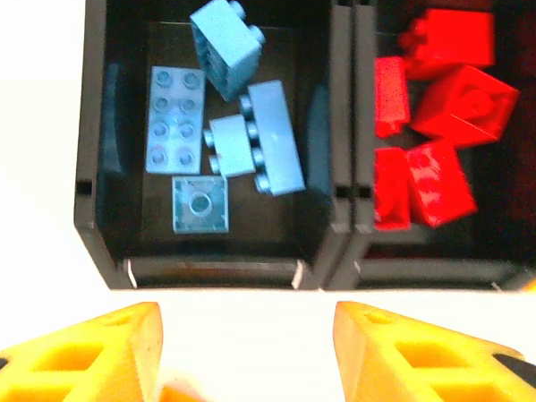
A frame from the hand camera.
If the robot grabbed at the view's centre and missed the blue brick near [176, 88], which way should the next attempt move, right or left?
A) left
B) right
A
False or true: from the camera, it is false that the blue brick near [176, 88] is right of the long blue lego near [264, 104]?
A) true
B) false
A
